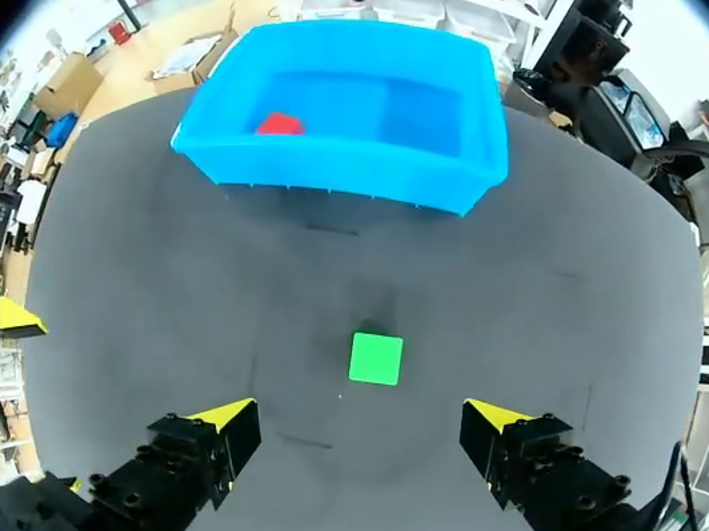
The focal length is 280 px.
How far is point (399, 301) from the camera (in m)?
0.197
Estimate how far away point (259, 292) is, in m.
0.195
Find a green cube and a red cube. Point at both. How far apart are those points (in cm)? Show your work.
Green cube: at (376, 359), depth ≈ 16.4 cm
Red cube: at (279, 124), depth ≈ 17.7 cm
Difference in the image plane ≈ 18.8 cm
Depth difference = 17.7 − 16.4 = 1.3 cm
Total distance = √(difference in the image plane² + depth difference²) = √(18.8² + 1.3²) = 18.8 cm
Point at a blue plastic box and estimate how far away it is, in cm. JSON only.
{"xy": [335, 173], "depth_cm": 17.7}
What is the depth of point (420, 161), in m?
0.140
